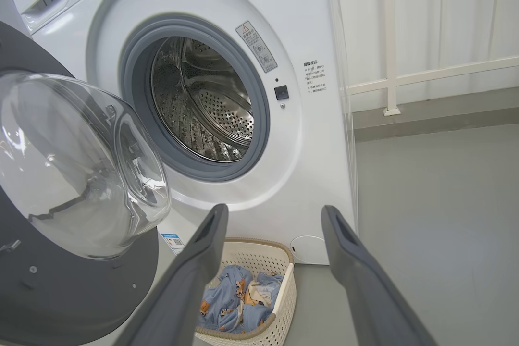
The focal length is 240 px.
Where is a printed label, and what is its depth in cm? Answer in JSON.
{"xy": [313, 67], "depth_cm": 34.3}
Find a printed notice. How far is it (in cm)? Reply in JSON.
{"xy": [247, 31], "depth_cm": 35.6}
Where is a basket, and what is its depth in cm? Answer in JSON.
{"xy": [264, 256], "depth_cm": 57.8}
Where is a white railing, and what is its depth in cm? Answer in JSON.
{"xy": [394, 80], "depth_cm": 99.7}
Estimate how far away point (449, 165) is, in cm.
81.0
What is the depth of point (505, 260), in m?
0.482
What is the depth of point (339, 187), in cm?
44.4
